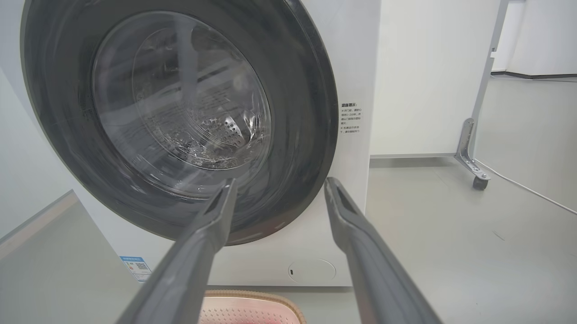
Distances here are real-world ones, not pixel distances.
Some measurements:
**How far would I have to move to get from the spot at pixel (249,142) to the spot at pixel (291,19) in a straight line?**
around 20.5 cm

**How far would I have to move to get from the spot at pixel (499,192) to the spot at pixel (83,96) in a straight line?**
around 128.6 cm

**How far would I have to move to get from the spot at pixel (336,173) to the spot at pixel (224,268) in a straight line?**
around 36.0 cm

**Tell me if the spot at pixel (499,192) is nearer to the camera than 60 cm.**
no

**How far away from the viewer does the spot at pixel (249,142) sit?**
around 40.5 cm

